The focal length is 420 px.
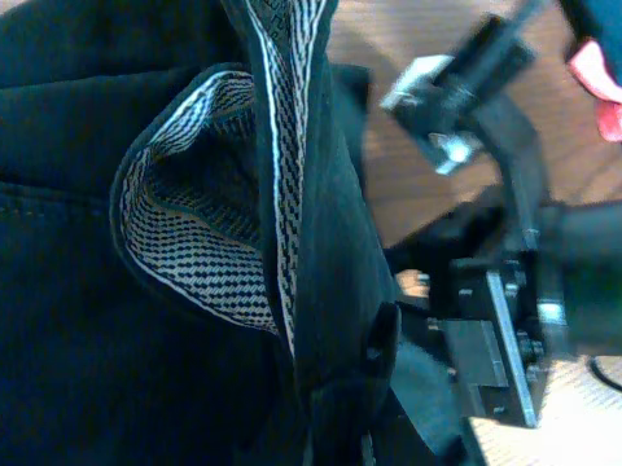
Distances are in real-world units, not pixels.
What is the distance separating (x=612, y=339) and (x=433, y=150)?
8.6 cm

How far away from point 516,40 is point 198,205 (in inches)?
5.06

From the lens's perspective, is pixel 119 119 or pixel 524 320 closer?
pixel 524 320

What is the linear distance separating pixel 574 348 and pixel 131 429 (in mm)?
177

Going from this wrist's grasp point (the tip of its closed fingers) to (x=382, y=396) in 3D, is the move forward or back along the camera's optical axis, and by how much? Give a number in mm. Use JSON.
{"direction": "back", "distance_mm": 20}

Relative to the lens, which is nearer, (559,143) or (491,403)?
(491,403)

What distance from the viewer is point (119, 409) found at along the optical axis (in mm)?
182

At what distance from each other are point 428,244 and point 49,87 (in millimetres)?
174

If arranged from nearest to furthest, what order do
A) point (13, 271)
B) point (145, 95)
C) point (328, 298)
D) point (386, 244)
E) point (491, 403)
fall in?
1. point (328, 298)
2. point (491, 403)
3. point (13, 271)
4. point (145, 95)
5. point (386, 244)

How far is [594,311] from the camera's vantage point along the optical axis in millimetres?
128

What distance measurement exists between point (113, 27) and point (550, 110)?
31.1 centimetres

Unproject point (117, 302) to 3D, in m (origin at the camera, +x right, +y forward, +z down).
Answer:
(-0.084, 0.187, 0.030)

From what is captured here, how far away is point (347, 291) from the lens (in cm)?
9.6

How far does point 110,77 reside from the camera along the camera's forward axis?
0.650ft

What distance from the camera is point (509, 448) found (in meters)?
0.260

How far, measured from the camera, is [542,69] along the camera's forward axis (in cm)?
33.1

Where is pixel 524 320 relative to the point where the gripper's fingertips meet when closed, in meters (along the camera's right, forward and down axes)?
(0.068, 0.045, -0.004)

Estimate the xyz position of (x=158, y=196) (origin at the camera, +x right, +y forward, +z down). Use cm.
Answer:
(-6.1, 17.3, -1.5)

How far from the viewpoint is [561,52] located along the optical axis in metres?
0.344

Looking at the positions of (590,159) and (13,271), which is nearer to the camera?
(13,271)

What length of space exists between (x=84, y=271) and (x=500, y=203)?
175 mm

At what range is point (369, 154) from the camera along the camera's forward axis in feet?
0.848

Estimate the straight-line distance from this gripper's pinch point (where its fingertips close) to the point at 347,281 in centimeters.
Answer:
2.3

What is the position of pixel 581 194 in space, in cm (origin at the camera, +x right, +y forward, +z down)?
(21.8, 32.4, -3.1)

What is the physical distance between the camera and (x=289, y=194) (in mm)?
91

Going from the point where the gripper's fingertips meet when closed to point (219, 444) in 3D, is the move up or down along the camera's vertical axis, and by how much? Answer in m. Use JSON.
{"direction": "down", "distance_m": 0.063}

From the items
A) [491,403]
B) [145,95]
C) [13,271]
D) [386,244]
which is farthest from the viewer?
[386,244]
